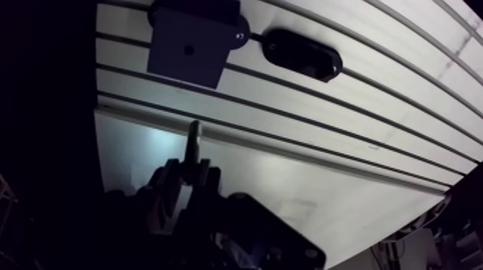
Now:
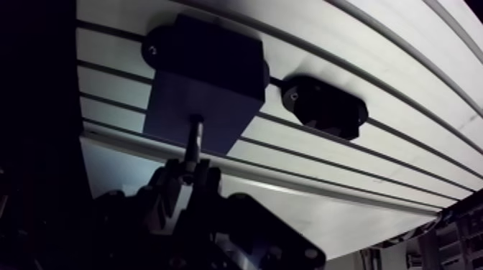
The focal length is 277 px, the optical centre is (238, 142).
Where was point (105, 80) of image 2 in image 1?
[118, 49]
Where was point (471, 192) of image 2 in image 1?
[475, 164]
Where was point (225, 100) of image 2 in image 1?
[207, 29]
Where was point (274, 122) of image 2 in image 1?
[262, 79]
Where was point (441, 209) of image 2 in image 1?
[449, 187]
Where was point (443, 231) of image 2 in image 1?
[463, 242]
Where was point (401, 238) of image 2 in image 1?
[413, 225]
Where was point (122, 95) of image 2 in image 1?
[132, 62]
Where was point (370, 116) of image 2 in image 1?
[345, 66]
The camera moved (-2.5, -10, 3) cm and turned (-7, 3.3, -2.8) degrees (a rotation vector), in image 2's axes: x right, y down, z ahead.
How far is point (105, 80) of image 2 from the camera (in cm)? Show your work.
In image 1: (118, 49)
Lens distortion: too large to triangulate
Depth ≈ 26.3 cm
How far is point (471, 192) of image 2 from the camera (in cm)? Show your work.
In image 1: (475, 164)
Lens distortion: too large to triangulate
Depth ≈ 47.4 cm
